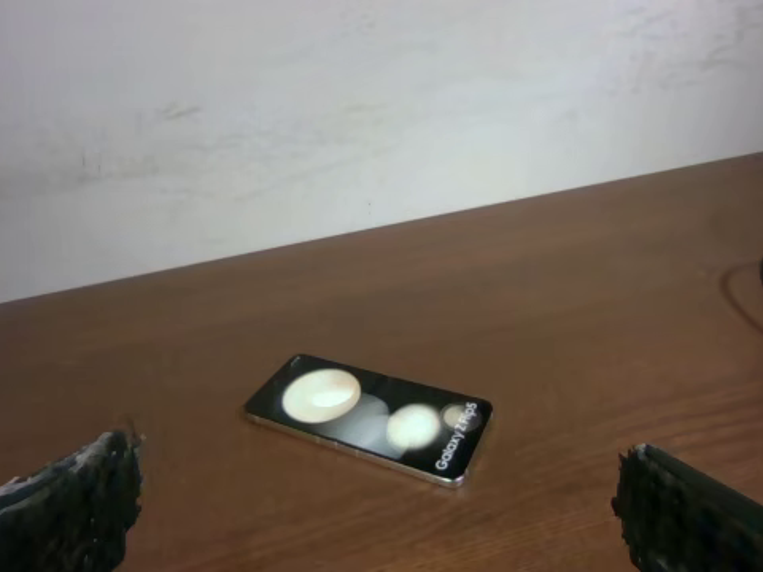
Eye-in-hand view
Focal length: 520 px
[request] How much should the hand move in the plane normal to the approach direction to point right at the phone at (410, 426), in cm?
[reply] Right by 1.5 centimeters and down by 15.6 centimeters
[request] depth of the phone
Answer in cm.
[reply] 33.4 centimeters
